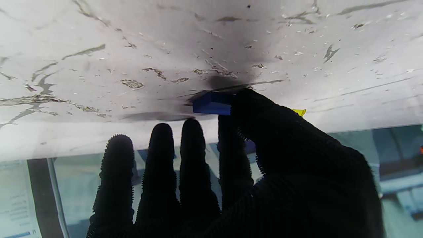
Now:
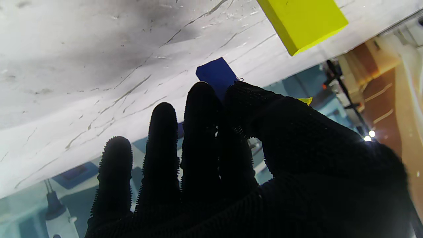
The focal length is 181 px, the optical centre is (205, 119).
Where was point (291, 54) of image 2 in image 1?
moved
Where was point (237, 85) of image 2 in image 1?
on the gripper
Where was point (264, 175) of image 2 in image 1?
hidden
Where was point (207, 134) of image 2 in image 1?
moved
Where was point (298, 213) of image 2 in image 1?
on the gripper
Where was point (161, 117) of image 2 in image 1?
moved
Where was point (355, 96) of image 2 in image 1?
out of view
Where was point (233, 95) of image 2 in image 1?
on the gripper
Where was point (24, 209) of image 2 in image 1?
hidden
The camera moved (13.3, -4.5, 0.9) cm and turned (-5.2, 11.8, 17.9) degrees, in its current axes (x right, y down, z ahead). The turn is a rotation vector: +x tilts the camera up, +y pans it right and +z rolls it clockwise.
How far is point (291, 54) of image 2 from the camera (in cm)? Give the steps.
Same point in image 1: it moved, so can't triangulate
Depth by eye ~ 6.5 cm
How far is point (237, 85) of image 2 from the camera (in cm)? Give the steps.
Same point in image 1: it moves with the camera, so can't triangulate
Depth by eye ~ 8.9 cm
